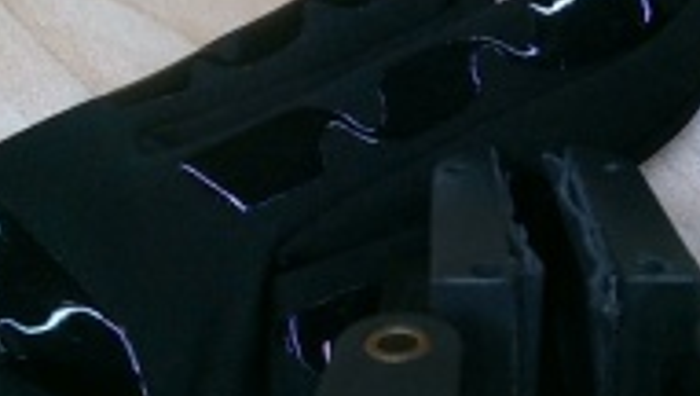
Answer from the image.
| the glove at pixel (236, 159) distance from viewpoint | 103 mm |
| Euclidean distance the glove at pixel (236, 159) to the point at (284, 247) | 13 mm |
| camera-to-point at (284, 247) distance | 101 mm |
| camera-to-point at (141, 236) distance | 104 mm |
| the point at (111, 346) depth value | 103 mm |
| true distance the point at (148, 331) to the point at (635, 141) | 64 mm |
